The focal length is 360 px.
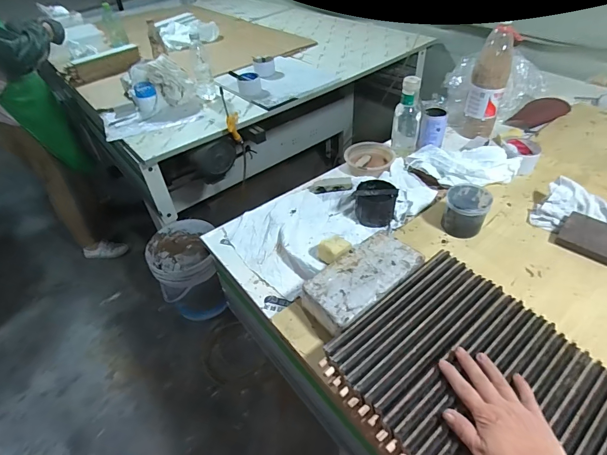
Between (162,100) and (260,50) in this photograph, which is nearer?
(162,100)

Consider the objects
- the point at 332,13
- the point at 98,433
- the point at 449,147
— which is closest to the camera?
the point at 449,147

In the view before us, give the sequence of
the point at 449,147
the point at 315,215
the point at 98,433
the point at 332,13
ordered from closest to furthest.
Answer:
the point at 315,215
the point at 449,147
the point at 98,433
the point at 332,13

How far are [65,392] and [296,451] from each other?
97.4cm

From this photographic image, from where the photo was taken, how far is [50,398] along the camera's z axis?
141.7 centimetres

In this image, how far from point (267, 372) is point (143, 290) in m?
0.826

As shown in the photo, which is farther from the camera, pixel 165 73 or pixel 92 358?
pixel 92 358

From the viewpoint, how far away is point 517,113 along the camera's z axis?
3.552 ft

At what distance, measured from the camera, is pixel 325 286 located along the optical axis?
0.589 meters

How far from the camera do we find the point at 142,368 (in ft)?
5.137

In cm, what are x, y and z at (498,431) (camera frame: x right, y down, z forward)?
(21.6, 22.5, 40.2)

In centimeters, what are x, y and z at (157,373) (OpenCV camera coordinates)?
(-62.0, 62.0, 155.2)

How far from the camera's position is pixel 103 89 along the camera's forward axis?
1423 mm

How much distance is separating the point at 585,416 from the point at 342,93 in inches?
72.78

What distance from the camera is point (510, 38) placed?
34.36 inches

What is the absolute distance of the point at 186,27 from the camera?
5.965 ft

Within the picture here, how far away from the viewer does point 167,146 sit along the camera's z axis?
109.0cm

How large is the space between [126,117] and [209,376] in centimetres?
105.0

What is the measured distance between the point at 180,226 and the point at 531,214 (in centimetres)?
138.6

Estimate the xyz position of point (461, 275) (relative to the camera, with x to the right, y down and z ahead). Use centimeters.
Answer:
(26.1, 8.0, 60.4)

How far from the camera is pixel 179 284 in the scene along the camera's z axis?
1500 mm

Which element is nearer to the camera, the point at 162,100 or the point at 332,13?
the point at 162,100

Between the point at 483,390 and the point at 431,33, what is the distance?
5.196 feet
